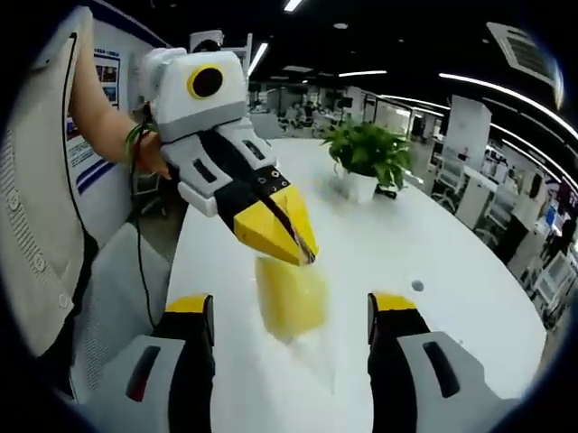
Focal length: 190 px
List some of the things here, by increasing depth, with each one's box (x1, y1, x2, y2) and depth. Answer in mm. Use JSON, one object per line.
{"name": "green potted plant", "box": [323, 121, 410, 203], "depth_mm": 601}
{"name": "white plant pot", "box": [342, 170, 378, 204], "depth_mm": 700}

